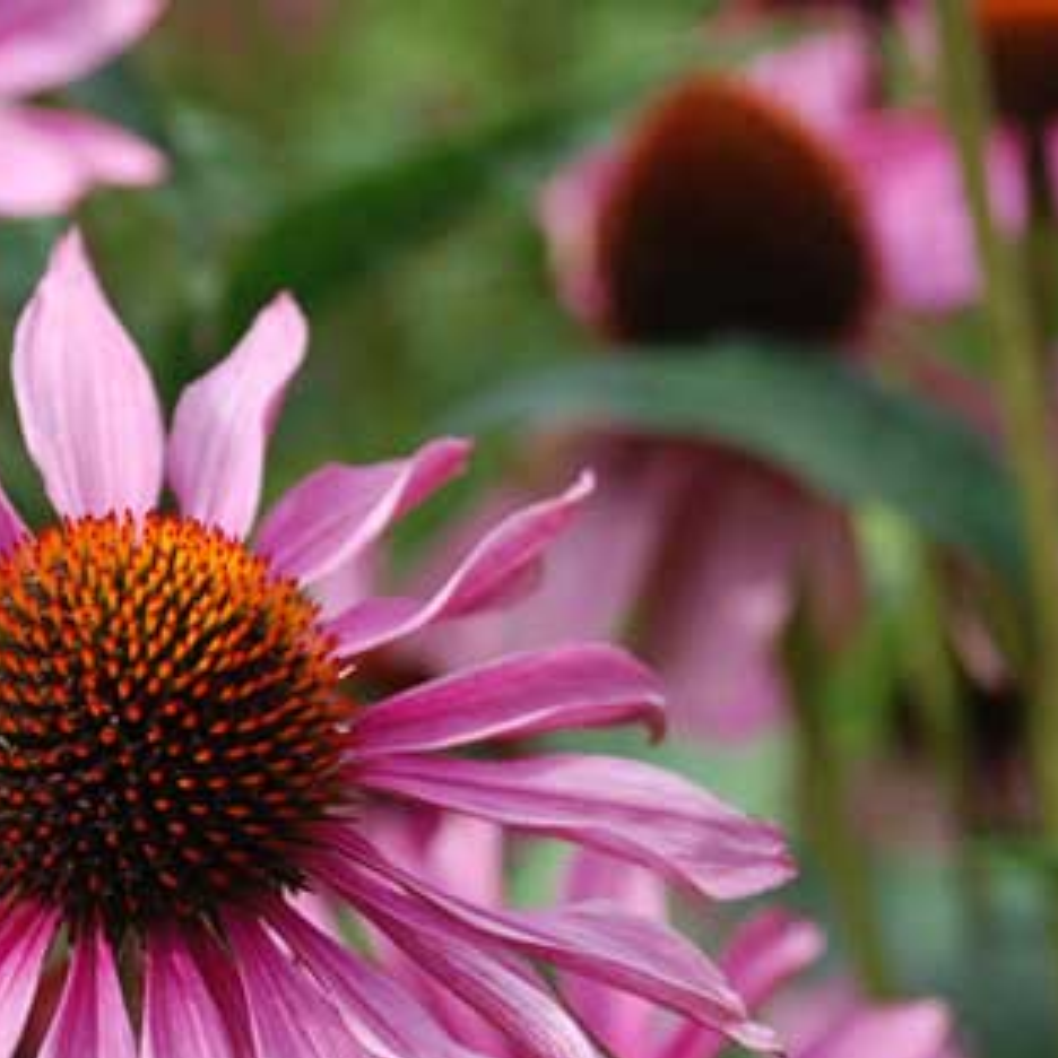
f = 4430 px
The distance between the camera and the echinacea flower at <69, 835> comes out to 31 cm.
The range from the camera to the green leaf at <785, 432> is 42 cm.
